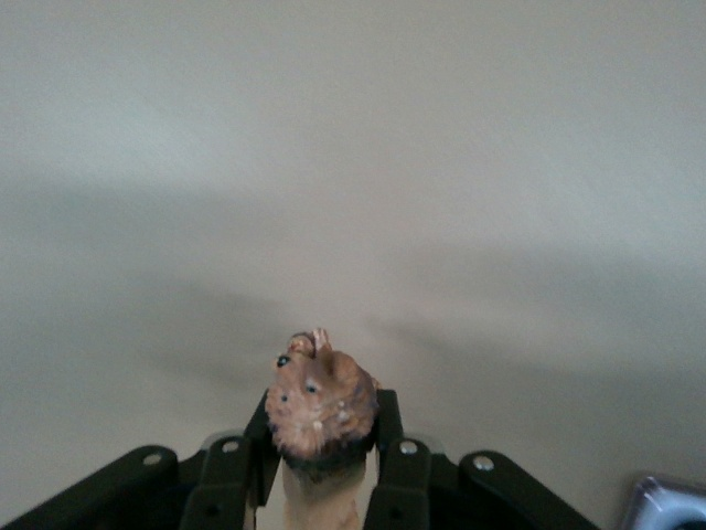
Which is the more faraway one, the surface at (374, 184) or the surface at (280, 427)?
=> the surface at (374, 184)
